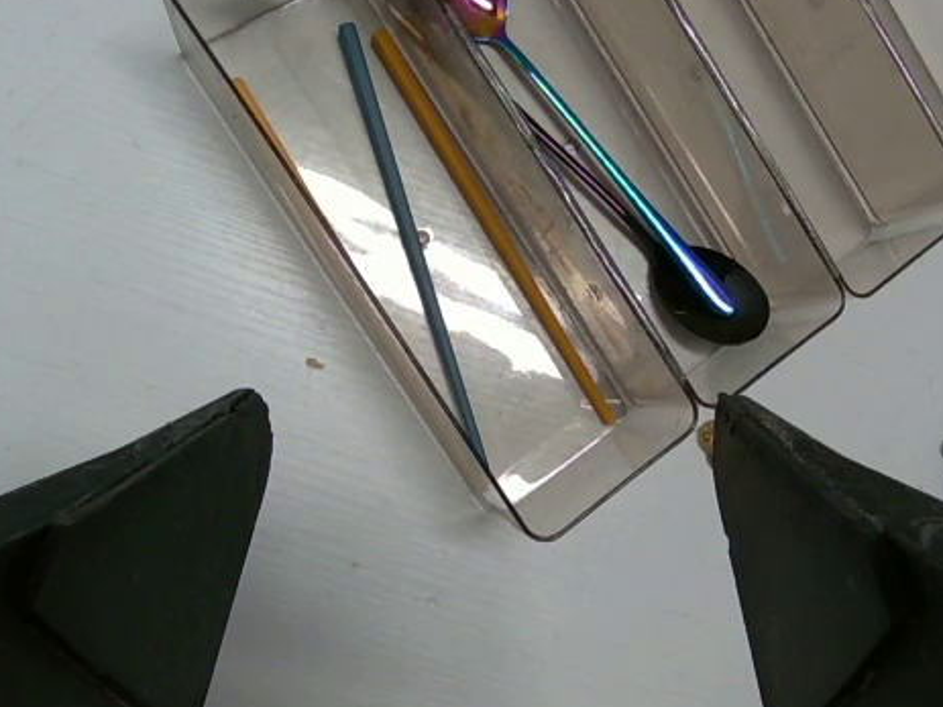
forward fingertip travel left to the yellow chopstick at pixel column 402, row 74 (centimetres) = 20.3
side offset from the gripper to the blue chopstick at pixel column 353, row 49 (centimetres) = 6.2 left
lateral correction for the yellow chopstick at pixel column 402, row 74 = left
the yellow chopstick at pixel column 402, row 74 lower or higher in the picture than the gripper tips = higher
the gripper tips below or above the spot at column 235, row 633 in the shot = above
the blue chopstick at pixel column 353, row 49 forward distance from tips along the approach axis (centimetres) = 20.7
